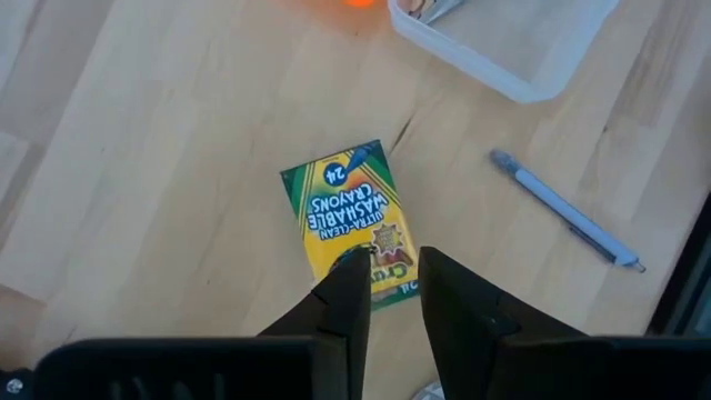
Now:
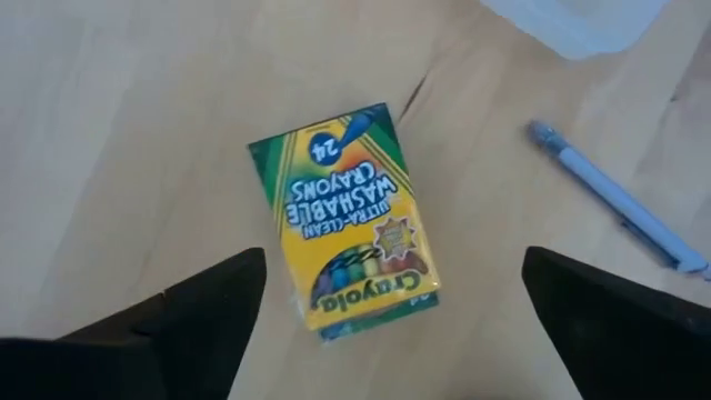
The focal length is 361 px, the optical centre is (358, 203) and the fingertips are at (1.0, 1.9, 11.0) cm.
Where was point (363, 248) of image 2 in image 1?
[364, 246]
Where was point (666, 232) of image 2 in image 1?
[602, 234]
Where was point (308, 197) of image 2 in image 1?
[323, 209]
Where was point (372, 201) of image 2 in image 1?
[370, 212]
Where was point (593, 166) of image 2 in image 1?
[543, 183]
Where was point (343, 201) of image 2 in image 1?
[348, 212]
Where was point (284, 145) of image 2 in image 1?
[306, 171]
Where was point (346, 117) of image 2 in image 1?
[350, 151]
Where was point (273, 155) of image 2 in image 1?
[298, 179]
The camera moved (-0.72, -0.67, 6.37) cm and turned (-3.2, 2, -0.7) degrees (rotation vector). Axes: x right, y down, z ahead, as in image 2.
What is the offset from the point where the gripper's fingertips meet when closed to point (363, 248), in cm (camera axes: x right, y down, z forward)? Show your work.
Same point in image 1: (364, 246)
Lens distortion: small
Corrected for the turn = (364, 246) rotated by (3.2, -2, 0.7) degrees = (351, 226)
Disparity in y = 226 - 248 = -22 px
Pixels from centre = 226 - 203 = 23 px
Depth = (focal length × move down - pixels from centre × move ahead) / disparity = (361 × (-0.67) - 23 × 6.37) / (-22) = (-241.87 - 146.51) / (-22) = -388.38 / (-22) = 17.7 cm
Right of the camera = (x - centre x) × depth / focal length = (363 - 358) × 17.7 / 361 = 0.2 cm
Down from the camera = (y - centre y) × depth / focal length = (248 - 203) × 17.7 / 361 = 2.2 cm
From the fingertips = (right, down, depth) - fingertips = (0.2, 2.2, 17.7) - (1.0, 1.9, 11.0) = (-0.8, 0.3, 6.7) cm
Between the fingers? no
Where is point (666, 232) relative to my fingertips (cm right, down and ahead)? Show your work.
Same point in image 1: (602, 234)
Lens distortion: small
Corrected for the turn = (602, 234) rotated by (3.2, -2, 0.7) degrees = (583, 216)
Disparity in x = 583 - 666 = -83 px
Pixels from centre = 583 - 358 = 225 px
Depth = (focal length × move right - pixels from centre × move ahead) / disparity = (361 × (-0.72) - 225 × 6.37) / (-83) = (-259.92 - 1433.25) / (-83) = -1693.17 / (-83) = 20.4 cm
Right of the camera ≈ 17.6 cm
Down from the camera ≈ 1.7 cm
From the fingertips = (right, down, depth) - fingertips = (17.6, 1.7, 20.4) - (1.0, 1.9, 11.0) = (16.6, -0.2, 9.4) cm
Between the fingers? no
